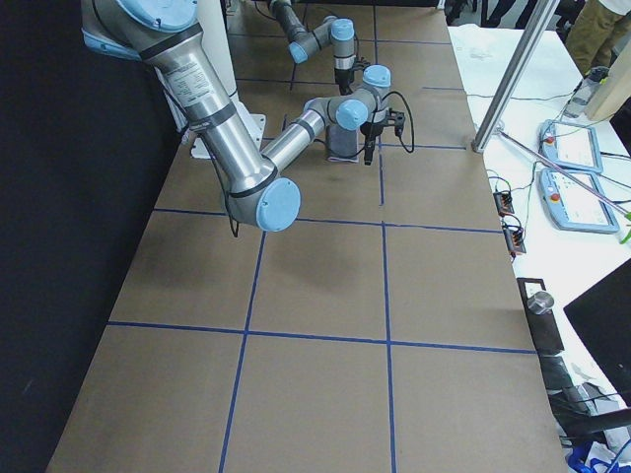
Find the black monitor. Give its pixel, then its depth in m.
(601, 314), 0.881 m
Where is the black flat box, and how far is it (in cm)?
(543, 329), 106.5 cm
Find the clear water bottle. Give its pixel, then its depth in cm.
(577, 106), 162.6 cm
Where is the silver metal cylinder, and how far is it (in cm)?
(540, 303), 108.7 cm
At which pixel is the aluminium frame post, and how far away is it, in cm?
(519, 64), 112.9 cm
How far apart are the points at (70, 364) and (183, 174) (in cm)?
70.3
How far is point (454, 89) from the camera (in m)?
1.687
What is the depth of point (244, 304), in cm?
107.4
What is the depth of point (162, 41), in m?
0.570
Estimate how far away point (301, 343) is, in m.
1.004
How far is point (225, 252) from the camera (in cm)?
117.1
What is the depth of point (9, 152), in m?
0.746
